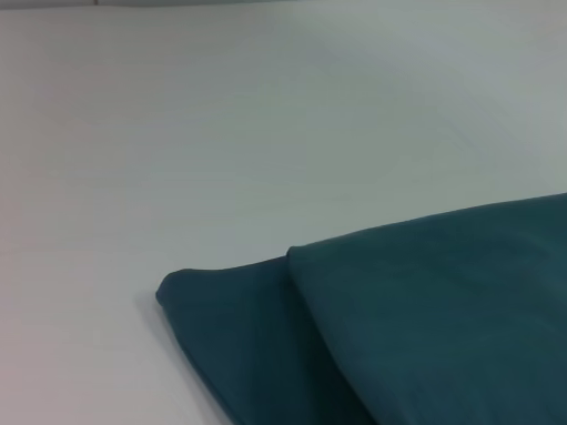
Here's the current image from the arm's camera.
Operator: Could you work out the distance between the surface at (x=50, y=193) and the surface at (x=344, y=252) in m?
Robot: 0.197 meters
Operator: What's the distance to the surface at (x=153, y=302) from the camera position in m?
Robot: 0.341 meters
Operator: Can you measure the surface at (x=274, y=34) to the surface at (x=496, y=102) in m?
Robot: 0.311 meters
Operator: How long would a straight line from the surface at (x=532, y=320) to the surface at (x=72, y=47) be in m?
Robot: 0.593 meters
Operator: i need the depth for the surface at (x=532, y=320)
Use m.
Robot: 0.330 meters
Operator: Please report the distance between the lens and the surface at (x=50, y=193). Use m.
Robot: 0.443 meters
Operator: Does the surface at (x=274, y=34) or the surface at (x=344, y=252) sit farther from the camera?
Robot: the surface at (x=274, y=34)
